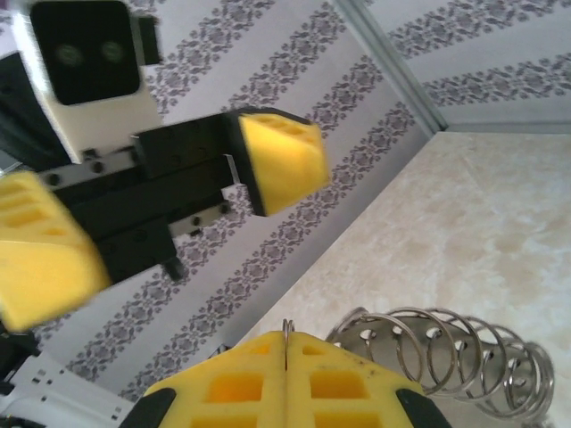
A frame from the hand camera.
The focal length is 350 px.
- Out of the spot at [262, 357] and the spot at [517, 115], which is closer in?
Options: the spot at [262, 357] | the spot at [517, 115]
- the spot at [262, 357]
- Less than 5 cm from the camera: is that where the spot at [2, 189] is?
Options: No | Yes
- No
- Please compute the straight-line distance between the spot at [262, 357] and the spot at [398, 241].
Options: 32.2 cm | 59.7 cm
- 59.7 cm
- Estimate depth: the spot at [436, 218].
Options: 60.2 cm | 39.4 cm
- 60.2 cm
